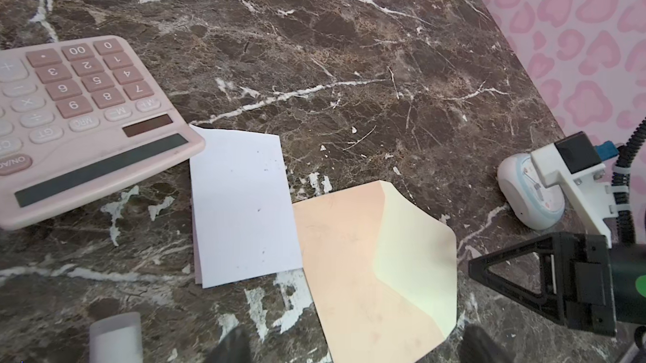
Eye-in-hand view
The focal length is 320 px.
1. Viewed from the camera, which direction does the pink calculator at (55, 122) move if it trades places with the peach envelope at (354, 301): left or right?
Right.
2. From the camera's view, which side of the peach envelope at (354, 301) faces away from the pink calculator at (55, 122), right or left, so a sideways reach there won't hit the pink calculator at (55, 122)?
Right.
